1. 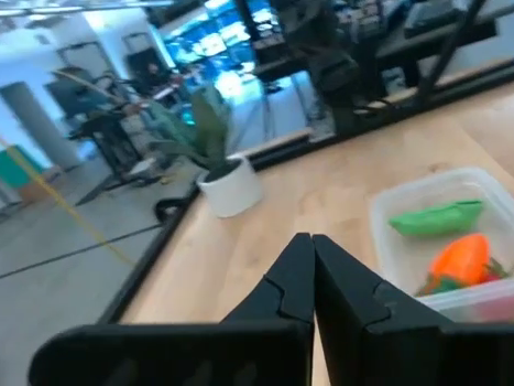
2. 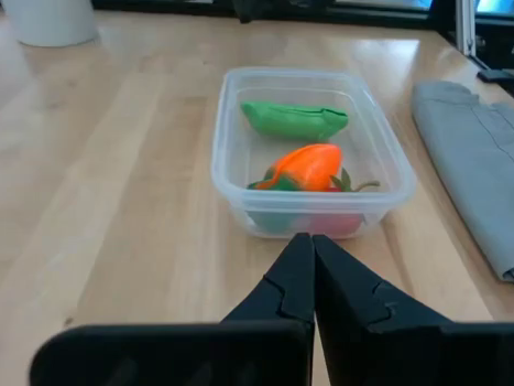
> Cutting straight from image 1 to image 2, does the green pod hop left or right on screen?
Left.
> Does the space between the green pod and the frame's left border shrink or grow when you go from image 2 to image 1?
Grow.
